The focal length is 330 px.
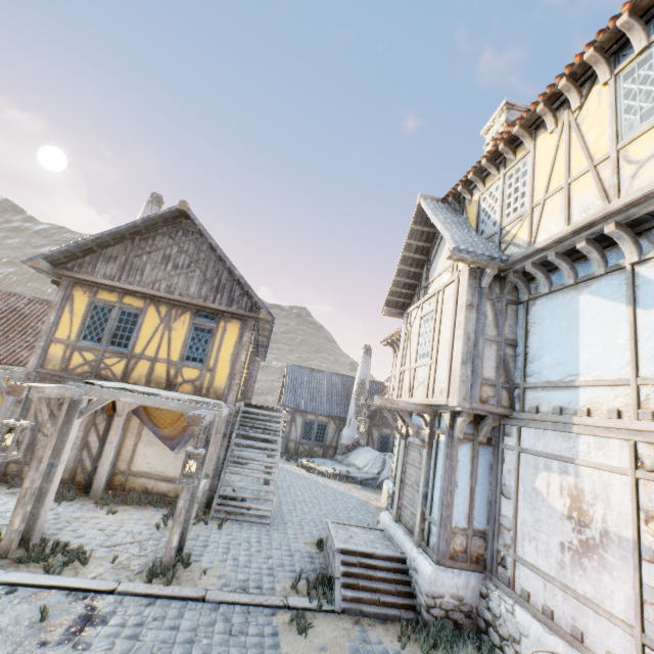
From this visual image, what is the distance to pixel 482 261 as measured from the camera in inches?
265

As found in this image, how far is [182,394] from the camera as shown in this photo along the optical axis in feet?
29.5

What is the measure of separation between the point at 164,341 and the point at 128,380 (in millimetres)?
1510

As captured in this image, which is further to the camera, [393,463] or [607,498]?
[393,463]

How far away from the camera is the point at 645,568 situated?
13.0ft

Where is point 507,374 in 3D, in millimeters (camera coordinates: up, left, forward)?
(-961, -3648, 6613)

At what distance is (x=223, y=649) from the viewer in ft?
15.1

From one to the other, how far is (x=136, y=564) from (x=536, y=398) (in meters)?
8.15

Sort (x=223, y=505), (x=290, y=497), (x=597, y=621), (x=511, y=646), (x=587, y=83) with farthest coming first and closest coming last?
(x=290, y=497) > (x=223, y=505) > (x=587, y=83) > (x=511, y=646) > (x=597, y=621)

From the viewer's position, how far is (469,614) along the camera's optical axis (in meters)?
5.96

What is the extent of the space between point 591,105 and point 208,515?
1253 cm

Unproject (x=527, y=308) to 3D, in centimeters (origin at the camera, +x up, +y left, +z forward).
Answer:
(39, -414, 673)

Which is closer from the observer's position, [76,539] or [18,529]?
[18,529]

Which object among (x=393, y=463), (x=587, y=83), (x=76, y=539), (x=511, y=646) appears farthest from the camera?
(x=393, y=463)

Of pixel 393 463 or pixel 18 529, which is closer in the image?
pixel 18 529

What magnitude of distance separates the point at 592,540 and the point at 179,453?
9.73 meters

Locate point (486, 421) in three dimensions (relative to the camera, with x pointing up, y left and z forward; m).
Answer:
(-1.92, -3.26, 6.66)

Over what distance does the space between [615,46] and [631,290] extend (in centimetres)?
403

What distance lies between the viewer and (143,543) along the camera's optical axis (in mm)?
7027

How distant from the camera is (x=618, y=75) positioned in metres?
5.16

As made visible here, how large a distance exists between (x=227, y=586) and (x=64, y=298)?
9209mm

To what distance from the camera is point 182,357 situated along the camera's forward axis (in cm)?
1031

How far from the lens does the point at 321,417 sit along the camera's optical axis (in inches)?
862
